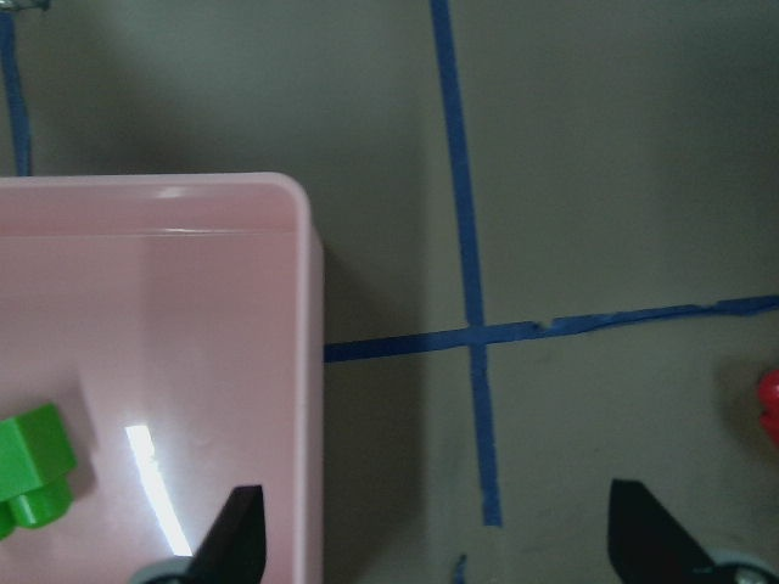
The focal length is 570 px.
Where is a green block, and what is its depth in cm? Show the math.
Position in the image: (37, 453)
Endpoints: (38, 408), (38, 527)
Size in pixels = 527 - 408 = 119 px
Physical size ~ 5.9 cm
Depth = focal length * physical size / size in pixels = 570 * 5.9 / 119 = 28.3 cm
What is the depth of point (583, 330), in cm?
30.8
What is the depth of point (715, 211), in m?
0.307
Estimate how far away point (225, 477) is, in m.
0.309
